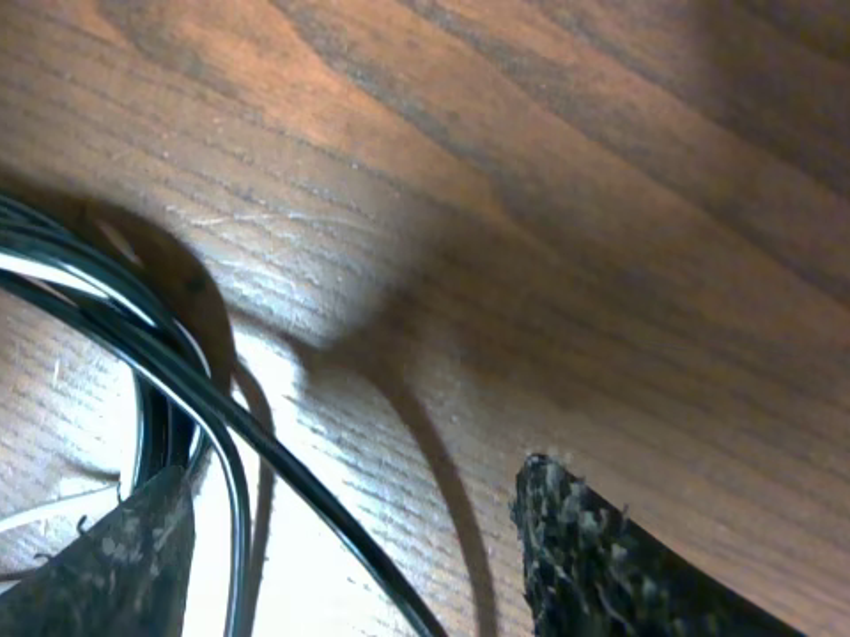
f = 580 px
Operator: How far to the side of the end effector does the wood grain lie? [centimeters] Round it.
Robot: right 4
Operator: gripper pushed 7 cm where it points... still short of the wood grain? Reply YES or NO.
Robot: NO.
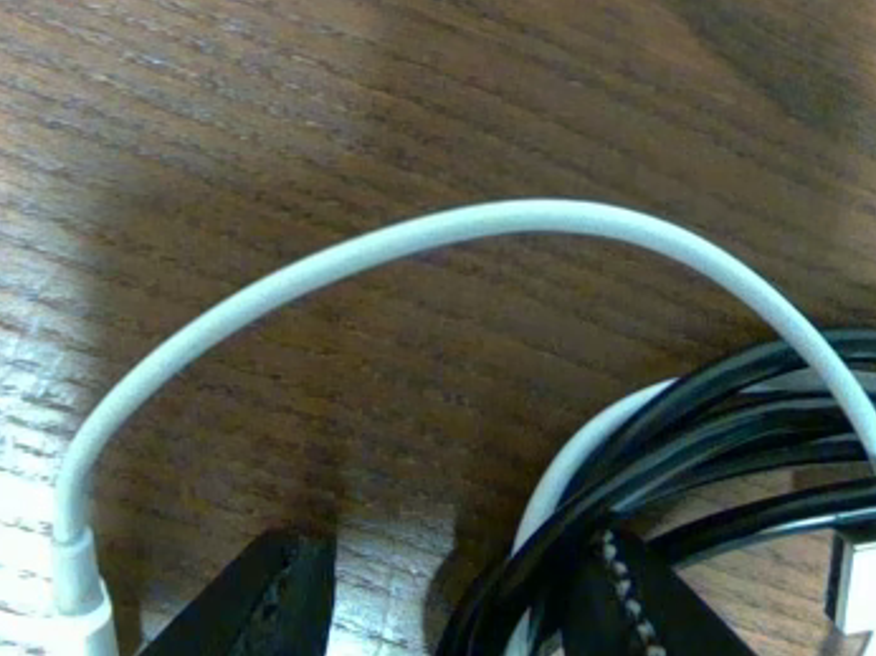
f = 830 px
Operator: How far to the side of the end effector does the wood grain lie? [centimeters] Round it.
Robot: left 4
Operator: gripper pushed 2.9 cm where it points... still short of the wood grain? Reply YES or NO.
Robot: NO.
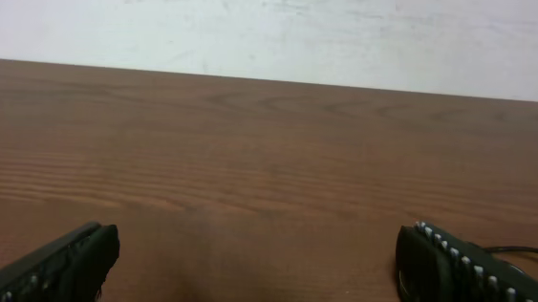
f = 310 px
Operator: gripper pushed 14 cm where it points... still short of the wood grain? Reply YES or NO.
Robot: YES.
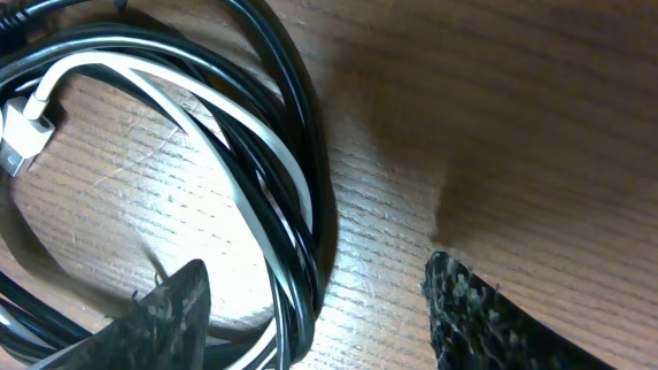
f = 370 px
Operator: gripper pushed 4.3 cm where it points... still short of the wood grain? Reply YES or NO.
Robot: NO.
